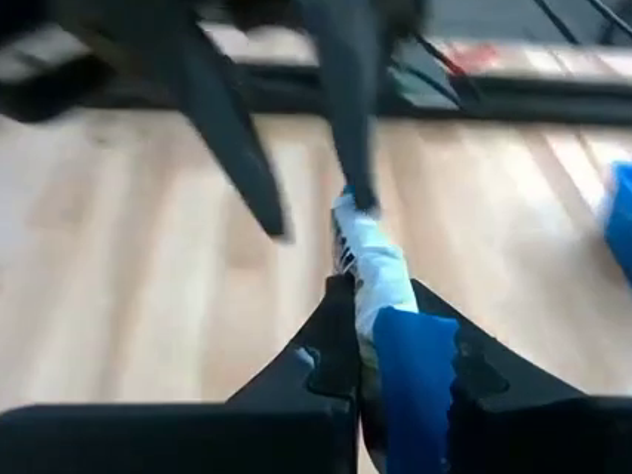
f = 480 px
depth to the surface at (123, 399): 266 mm.
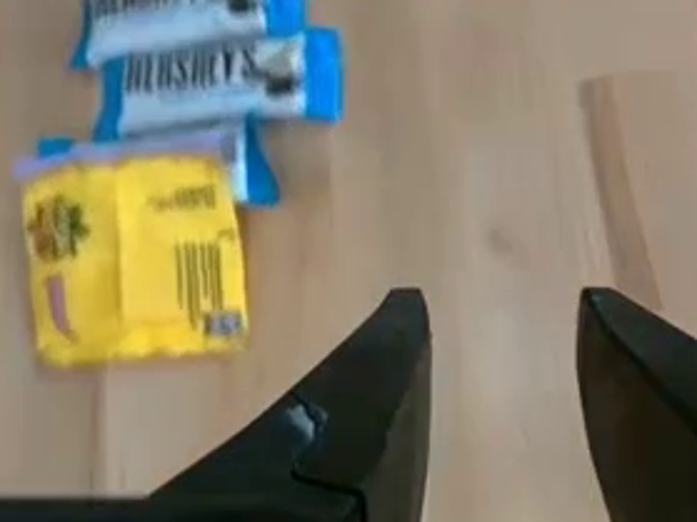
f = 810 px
depth to the surface at (568, 238): 254 mm.
